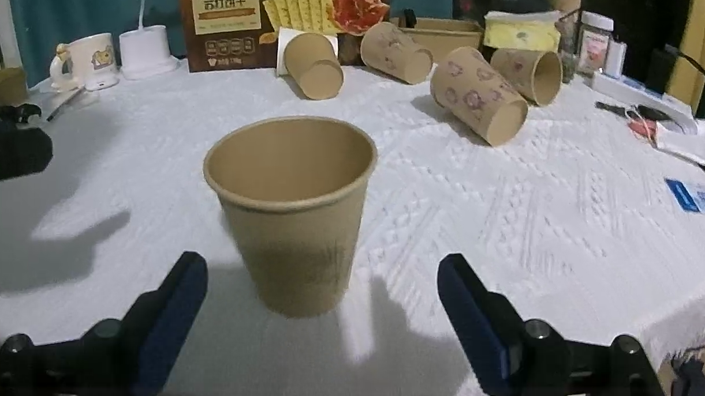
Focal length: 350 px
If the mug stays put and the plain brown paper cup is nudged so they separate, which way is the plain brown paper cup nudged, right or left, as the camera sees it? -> right
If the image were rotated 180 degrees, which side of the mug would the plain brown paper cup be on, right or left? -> left
